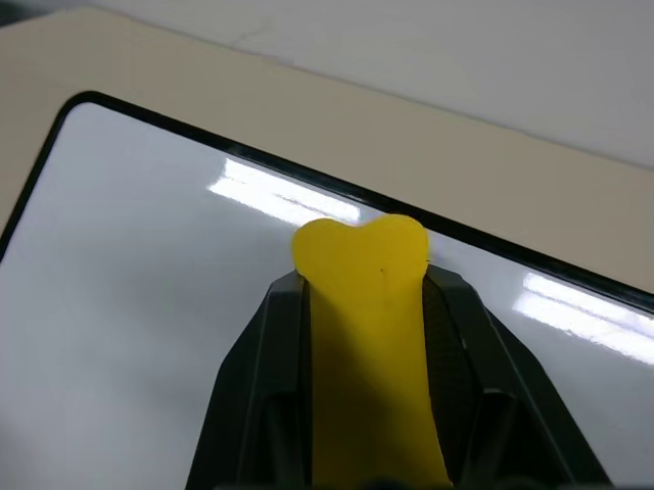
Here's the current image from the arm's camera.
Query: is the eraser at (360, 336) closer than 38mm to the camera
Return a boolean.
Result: false
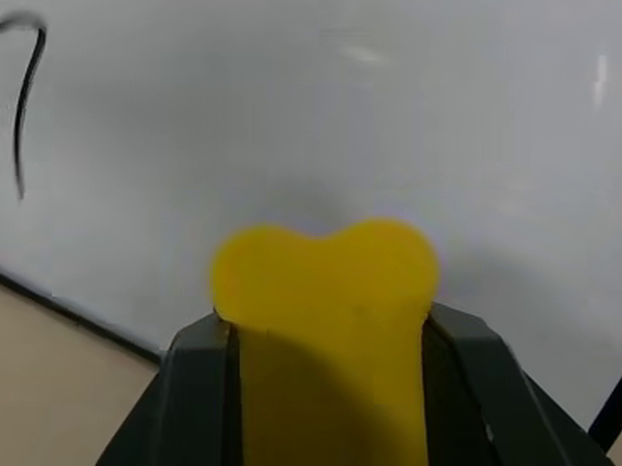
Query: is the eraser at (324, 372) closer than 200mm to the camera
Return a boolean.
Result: true
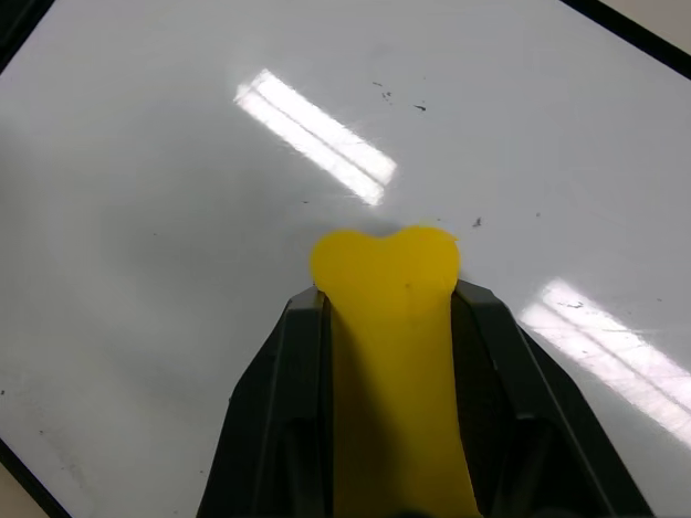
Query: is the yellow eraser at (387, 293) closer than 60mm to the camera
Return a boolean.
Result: false
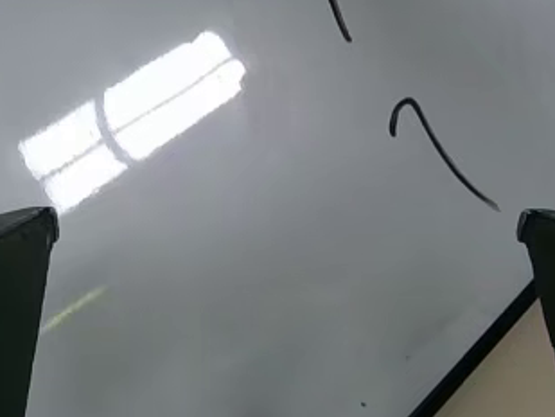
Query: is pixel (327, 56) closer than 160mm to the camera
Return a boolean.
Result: false
